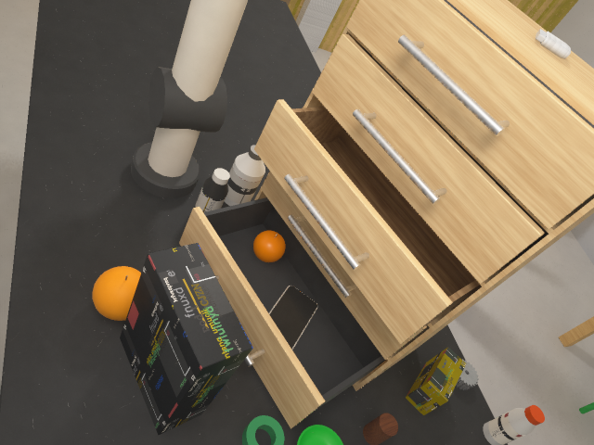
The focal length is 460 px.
From where the camera stands, is the box @ <181, 336> or the bottle @ <213, 191> closer? -> the box
Tell me how far into the scene the spot at <266, 179> sits, measured from the camera. -> about 32.8 inches
nearer the camera? the spot at <353, 121> or the plug @ <553, 44> -> the plug @ <553, 44>
Could you tell me how far apart the box @ <181, 336> and the plug @ <553, 44> really are? -> about 21.7 inches
Say whether the spot at <83, 413> sits closer to the lens than the spot at <79, 278> does. Reply YES or NO. -> YES
Can you tell how much farther the camera is from the spot at <450, 255> than from the spot at <419, 94>? -> about 6.2 inches
What is the direct line distance between the spot at <79, 278> and the bottle @ <213, 191>? -> about 10.6 inches
What's the depth of the spot at <415, 95> in this frame? -> about 22.8 inches
